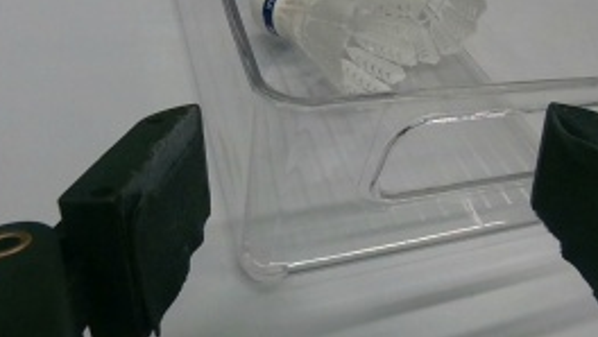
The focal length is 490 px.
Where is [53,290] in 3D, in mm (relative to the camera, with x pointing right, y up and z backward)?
(-31, -16, -65)

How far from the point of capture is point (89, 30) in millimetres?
243

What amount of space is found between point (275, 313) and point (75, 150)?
0.098 m

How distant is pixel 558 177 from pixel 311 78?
0.163 metres

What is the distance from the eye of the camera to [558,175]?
91mm

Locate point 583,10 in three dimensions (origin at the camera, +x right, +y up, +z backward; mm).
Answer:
(121, 67, -198)

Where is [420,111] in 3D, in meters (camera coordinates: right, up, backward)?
(0.030, 0.014, -0.120)

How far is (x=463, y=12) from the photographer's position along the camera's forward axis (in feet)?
0.801

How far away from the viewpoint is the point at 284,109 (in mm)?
107

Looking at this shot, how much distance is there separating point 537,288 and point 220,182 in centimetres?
12.5

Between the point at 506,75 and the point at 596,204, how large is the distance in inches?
8.25

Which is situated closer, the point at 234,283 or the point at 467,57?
the point at 234,283

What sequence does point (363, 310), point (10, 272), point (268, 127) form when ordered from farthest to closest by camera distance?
point (363, 310), point (268, 127), point (10, 272)

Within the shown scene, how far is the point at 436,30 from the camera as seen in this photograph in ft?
0.829

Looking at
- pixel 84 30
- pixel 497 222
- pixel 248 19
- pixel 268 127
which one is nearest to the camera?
pixel 268 127

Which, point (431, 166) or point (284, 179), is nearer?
point (284, 179)

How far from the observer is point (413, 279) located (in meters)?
0.172

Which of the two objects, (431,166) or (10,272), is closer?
(10,272)

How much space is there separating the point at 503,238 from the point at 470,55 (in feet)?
0.429

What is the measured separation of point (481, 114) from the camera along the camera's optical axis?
5.04 inches

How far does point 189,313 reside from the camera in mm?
154

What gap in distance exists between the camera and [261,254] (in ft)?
0.543

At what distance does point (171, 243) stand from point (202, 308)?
0.248 feet
